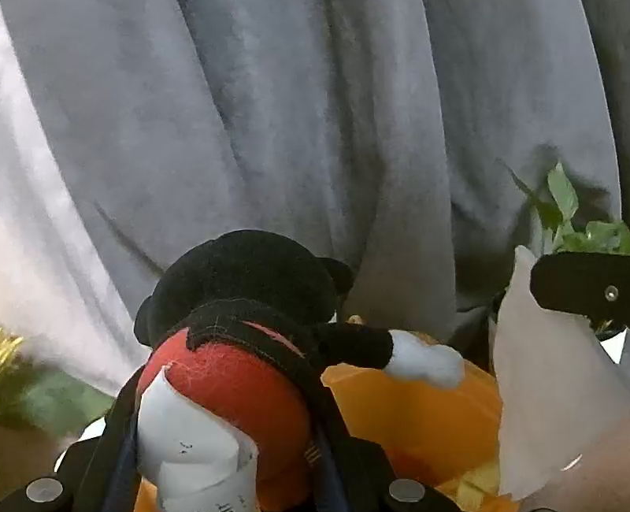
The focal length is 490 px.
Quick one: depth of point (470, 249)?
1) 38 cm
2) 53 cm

2

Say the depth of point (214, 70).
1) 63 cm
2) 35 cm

2

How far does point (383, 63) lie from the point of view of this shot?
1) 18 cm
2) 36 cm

2

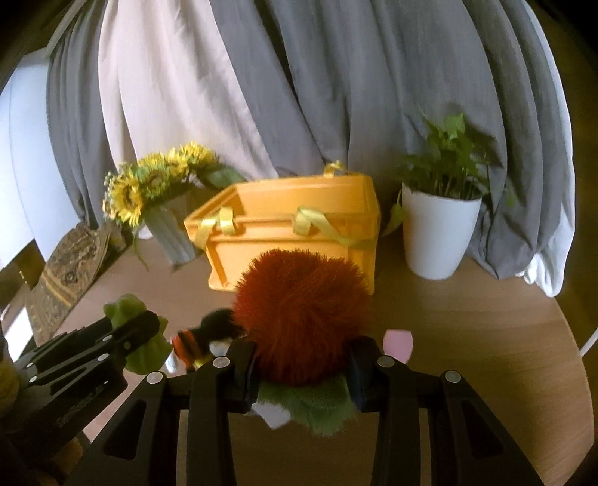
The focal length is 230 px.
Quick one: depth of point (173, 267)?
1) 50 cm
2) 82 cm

1

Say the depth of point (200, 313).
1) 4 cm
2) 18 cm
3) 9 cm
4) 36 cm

4

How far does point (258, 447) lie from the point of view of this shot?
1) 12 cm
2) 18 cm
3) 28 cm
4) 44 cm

2

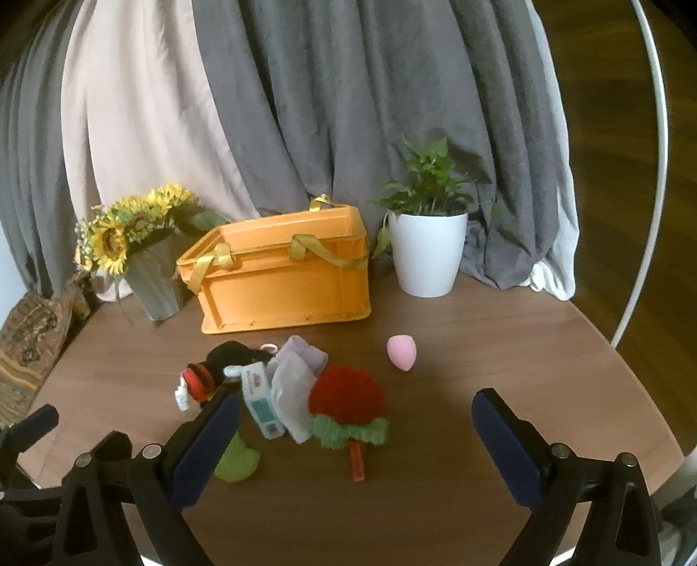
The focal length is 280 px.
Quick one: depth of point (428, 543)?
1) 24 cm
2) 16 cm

2

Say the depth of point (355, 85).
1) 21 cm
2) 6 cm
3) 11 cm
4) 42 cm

4

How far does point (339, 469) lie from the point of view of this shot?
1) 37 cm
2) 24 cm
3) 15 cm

2

